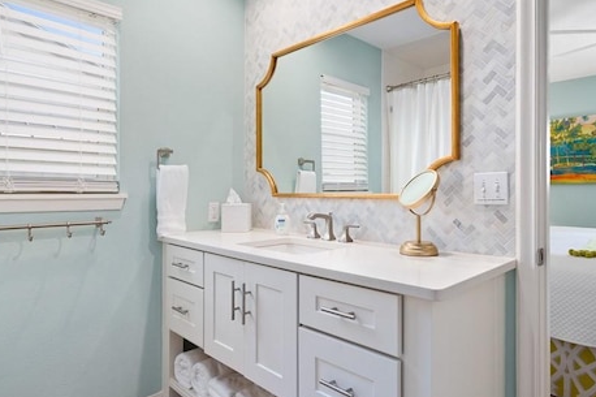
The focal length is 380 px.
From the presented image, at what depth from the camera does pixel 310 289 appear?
4.05 ft

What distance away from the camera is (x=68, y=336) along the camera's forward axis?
1813 mm

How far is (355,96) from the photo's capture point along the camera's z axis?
184 centimetres

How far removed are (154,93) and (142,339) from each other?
1318 mm

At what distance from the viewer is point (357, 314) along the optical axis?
110 centimetres

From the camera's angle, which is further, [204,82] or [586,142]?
[586,142]

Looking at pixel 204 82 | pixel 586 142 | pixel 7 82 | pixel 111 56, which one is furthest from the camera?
pixel 586 142

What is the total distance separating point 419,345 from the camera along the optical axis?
96 cm

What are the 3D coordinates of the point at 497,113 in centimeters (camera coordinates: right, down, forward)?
(73, -31, 135)

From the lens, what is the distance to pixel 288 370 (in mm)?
1312

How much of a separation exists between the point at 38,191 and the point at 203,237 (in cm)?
74

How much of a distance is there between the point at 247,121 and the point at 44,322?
1.51 metres

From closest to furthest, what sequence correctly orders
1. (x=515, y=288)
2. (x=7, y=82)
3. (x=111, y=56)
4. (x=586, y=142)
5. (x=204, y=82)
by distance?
1. (x=515, y=288)
2. (x=7, y=82)
3. (x=111, y=56)
4. (x=204, y=82)
5. (x=586, y=142)

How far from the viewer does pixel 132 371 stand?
2.01m

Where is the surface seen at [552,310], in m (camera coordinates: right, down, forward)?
(1.47, 0.64, 2.11)

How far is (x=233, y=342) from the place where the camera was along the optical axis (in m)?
1.58

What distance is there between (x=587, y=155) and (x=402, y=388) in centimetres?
476

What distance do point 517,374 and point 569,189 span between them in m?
4.22

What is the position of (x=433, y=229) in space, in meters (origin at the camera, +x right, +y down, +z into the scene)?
(0.56, 0.13, 1.52)

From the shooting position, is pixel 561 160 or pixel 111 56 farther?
pixel 561 160

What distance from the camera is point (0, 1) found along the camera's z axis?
1.64 meters

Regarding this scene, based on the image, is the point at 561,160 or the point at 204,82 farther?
the point at 561,160

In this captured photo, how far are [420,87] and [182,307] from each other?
155 cm
